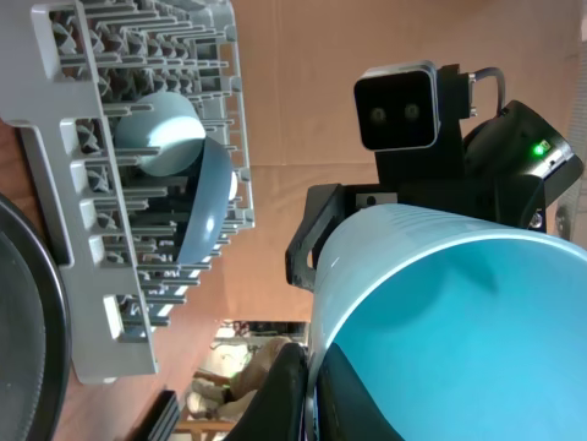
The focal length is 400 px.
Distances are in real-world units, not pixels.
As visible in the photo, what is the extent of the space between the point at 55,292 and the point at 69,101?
0.648ft

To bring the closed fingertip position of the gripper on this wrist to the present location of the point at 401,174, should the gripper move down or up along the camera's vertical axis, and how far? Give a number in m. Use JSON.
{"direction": "up", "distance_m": 0.061}

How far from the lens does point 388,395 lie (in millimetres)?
126

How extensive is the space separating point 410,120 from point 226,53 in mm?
688

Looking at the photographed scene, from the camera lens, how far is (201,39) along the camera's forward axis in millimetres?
766

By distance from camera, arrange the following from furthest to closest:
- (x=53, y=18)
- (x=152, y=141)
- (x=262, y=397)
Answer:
1. (x=152, y=141)
2. (x=53, y=18)
3. (x=262, y=397)

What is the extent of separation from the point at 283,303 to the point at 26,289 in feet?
2.20

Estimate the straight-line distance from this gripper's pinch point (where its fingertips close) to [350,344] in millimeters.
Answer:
48

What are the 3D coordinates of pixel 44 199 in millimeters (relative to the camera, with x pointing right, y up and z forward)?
(-255, 22, 417)

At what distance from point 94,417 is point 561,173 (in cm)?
58.1

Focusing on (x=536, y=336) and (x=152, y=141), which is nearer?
(x=536, y=336)

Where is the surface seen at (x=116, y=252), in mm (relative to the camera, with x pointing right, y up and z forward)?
(-188, -35, 431)

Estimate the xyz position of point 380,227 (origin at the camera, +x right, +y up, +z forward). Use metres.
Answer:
(0.025, -0.002, 0.114)

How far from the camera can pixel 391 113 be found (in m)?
0.21

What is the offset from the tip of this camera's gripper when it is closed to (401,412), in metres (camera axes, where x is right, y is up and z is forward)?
(0.030, -0.026, 0.026)

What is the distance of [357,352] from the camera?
5.43 inches

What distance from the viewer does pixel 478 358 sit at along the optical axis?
0.12 m

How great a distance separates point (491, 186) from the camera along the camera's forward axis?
200 millimetres

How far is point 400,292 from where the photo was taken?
0.15 metres

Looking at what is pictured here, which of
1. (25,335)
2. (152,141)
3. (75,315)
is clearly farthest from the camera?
(152,141)

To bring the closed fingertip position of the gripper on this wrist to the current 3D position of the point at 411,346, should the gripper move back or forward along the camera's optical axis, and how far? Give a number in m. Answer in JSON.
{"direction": "forward", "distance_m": 0.043}

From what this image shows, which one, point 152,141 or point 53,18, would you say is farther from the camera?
point 152,141

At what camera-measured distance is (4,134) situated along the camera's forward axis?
390 mm

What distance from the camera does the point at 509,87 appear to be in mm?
786

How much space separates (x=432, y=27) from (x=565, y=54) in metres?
0.27

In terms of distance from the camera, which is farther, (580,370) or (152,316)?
(152,316)

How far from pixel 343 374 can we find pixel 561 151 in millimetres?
256
